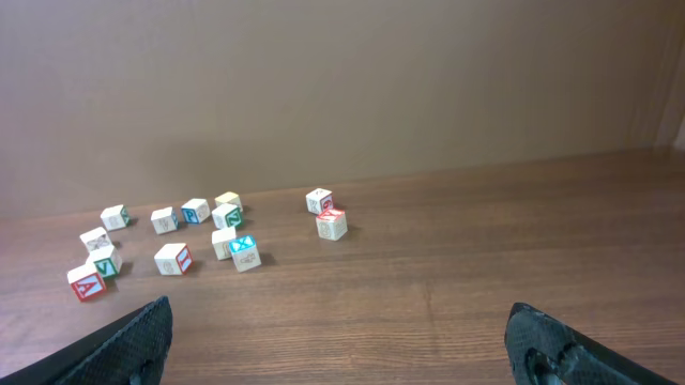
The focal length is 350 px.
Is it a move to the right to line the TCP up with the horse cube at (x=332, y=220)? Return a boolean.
false

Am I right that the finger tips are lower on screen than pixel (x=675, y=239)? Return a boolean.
true

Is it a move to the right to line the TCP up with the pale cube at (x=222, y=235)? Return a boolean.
false

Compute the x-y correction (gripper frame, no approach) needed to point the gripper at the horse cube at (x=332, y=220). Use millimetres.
11 millimetres to the left, 154 millimetres down

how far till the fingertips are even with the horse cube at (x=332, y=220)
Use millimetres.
329 millimetres

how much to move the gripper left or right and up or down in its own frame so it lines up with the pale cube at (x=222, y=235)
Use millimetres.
158 millimetres to the left, 174 millimetres down

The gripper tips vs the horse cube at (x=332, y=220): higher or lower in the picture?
lower

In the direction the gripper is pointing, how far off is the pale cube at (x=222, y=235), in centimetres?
32.2 centimetres

